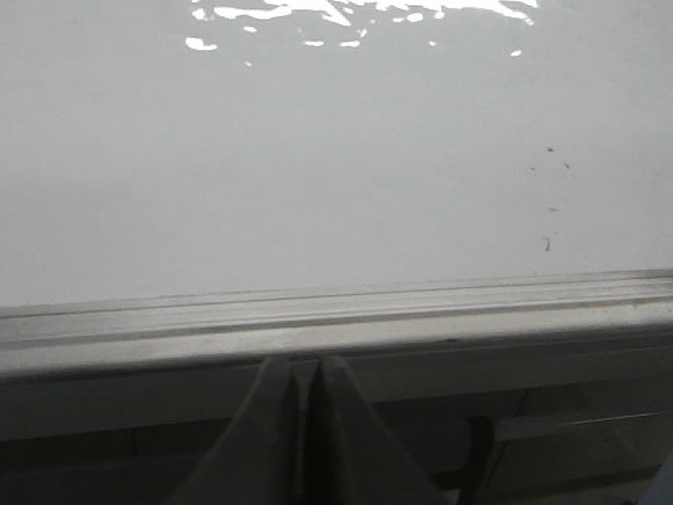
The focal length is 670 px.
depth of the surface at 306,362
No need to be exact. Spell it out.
Twenty centimetres
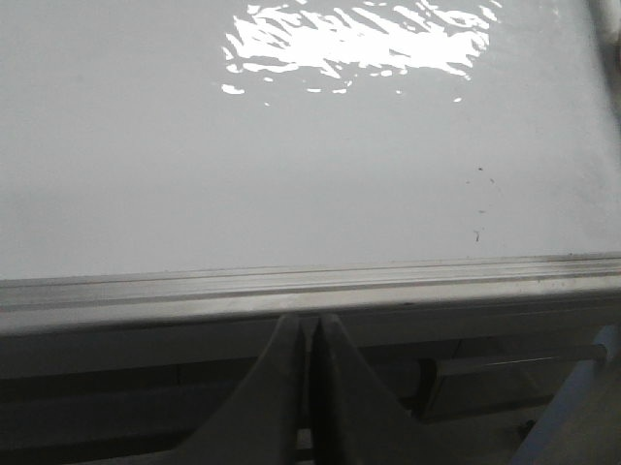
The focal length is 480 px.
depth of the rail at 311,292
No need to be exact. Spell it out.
Twenty centimetres
